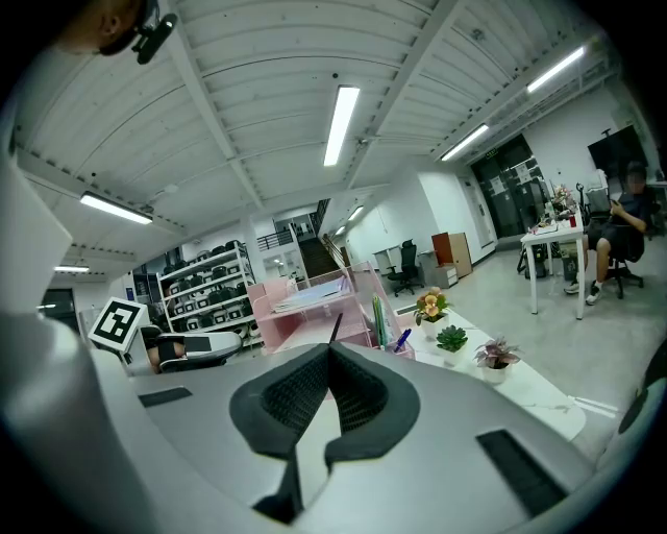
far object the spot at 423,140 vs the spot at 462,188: The spot at 462,188
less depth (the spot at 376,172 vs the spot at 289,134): The spot at 289,134
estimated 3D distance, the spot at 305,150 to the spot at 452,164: 3.86 m
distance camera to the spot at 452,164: 3.17 m
